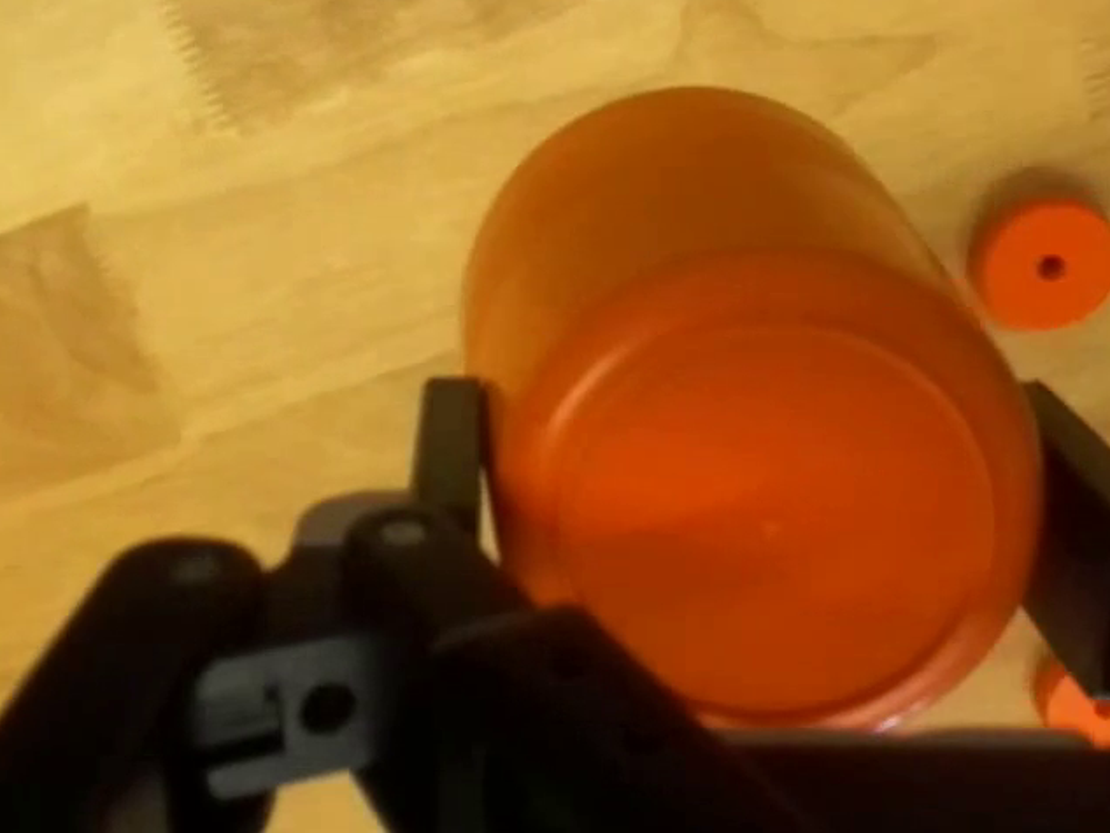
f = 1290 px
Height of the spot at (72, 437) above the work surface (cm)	0.0
